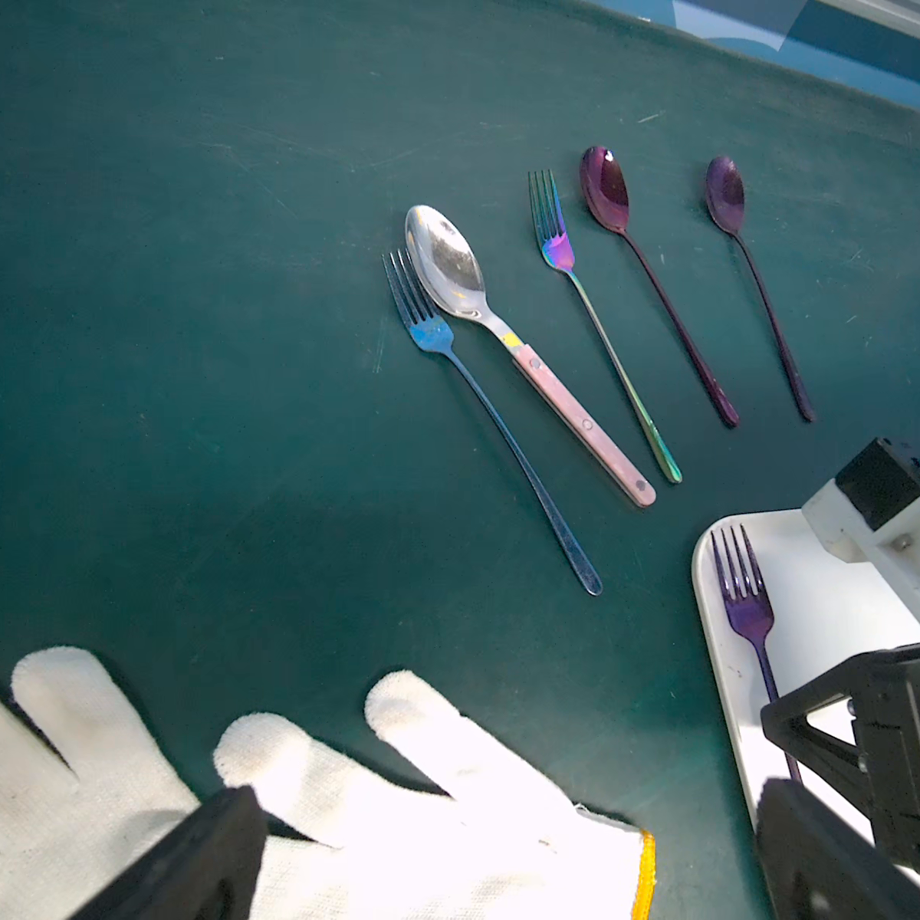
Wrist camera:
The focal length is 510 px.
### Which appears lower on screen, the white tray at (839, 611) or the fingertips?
the fingertips

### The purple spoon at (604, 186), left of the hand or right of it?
right

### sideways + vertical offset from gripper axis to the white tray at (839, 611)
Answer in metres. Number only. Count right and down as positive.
(0.202, 0.118)

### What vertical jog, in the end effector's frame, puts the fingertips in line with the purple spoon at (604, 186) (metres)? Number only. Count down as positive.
-0.102

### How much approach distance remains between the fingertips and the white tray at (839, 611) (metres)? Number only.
0.188

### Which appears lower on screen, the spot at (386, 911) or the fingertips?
the spot at (386, 911)

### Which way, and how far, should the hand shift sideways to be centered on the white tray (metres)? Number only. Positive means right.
0.202

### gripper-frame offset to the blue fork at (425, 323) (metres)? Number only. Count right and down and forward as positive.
(-0.049, -0.034, 0.241)

